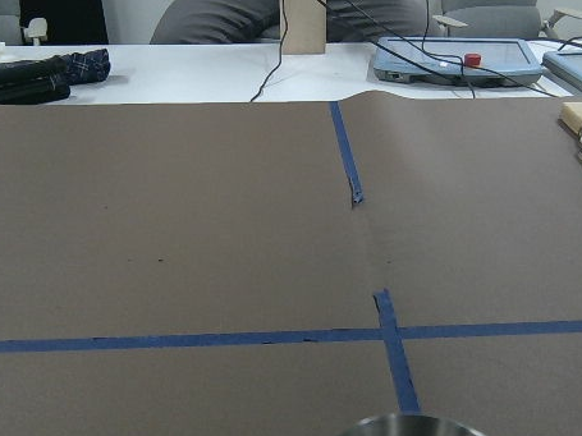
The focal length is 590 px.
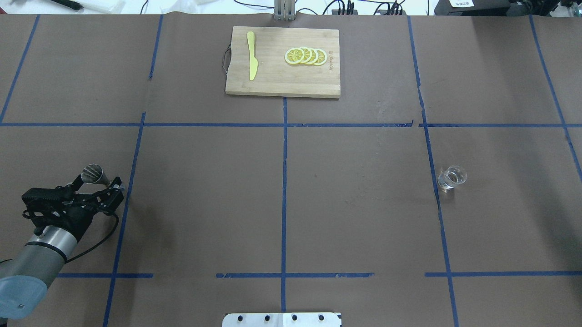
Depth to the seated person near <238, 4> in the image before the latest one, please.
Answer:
144.3 centimeters
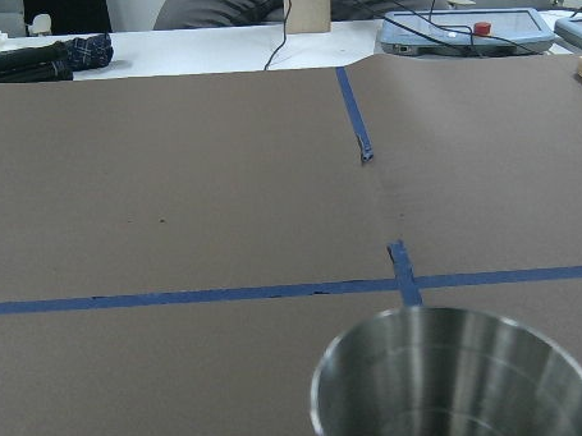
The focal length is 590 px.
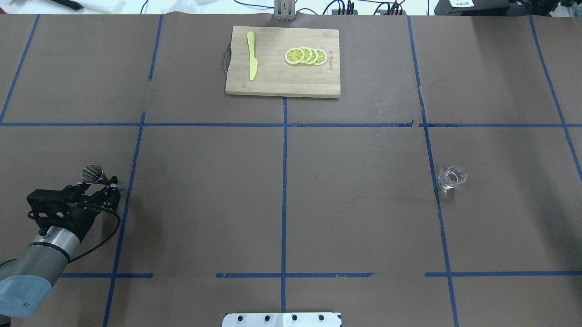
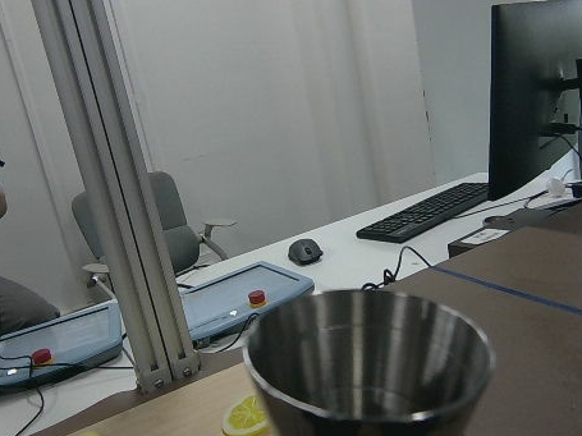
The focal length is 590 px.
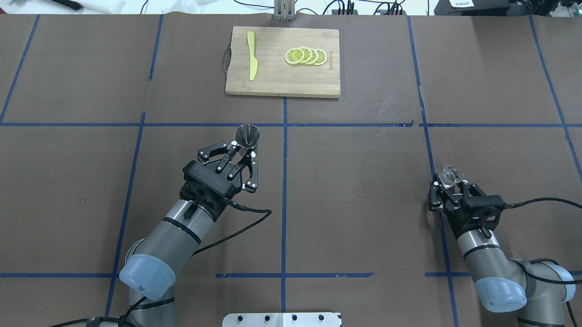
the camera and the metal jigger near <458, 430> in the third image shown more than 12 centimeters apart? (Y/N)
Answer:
Y
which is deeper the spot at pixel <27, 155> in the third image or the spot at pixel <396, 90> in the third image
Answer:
the spot at pixel <396, 90> in the third image
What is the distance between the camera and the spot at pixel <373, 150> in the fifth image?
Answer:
271.6 centimeters
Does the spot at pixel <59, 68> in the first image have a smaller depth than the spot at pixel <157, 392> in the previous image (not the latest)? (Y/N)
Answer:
N
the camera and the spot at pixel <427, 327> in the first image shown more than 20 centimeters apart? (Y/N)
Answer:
Y
